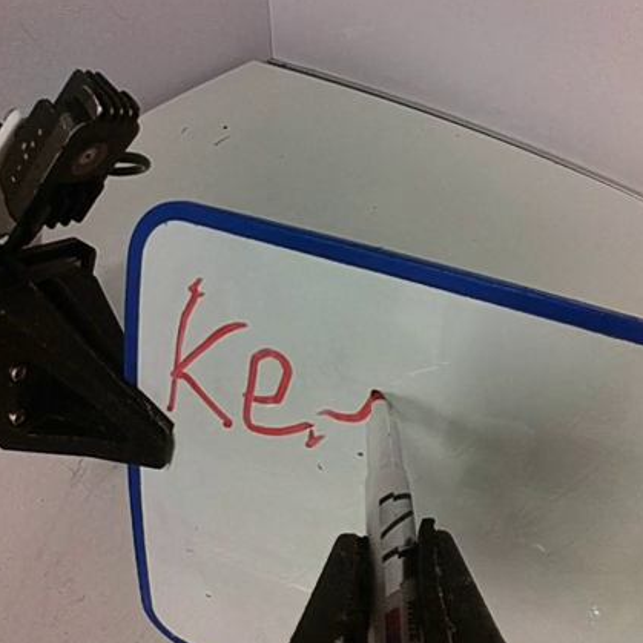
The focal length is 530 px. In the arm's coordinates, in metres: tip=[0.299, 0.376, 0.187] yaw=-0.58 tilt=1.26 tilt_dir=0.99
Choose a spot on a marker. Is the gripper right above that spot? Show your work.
Marker: at (396, 634)
Going straight down, the gripper lands at: (403, 555)
Offset right in the picture ≈ -0.002 m
Offset up in the picture ≈ -0.019 m
Picture right, in the arm's axes = (cos(yaw), sin(yaw)) = (cos(-0.58), sin(-0.58)) = (0.836, -0.548)
Picture up, in the arm's axes = (-sin(yaw), cos(yaw)) = (0.548, 0.836)
Move = offset right × picture right + offset up × picture up = -0.002 × (0.836, -0.548) + (-0.019) × (0.548, 0.836) = (-0.012, -0.015) m
Target = tip + move = (0.299, 0.376) + (-0.012, -0.015) = (0.287, 0.361) m
Distance to move = √((-0.012)² + (-0.015)²) = 0.019 m
Lined up (within 0.02 m)? 0.019 < 0.02, so yes
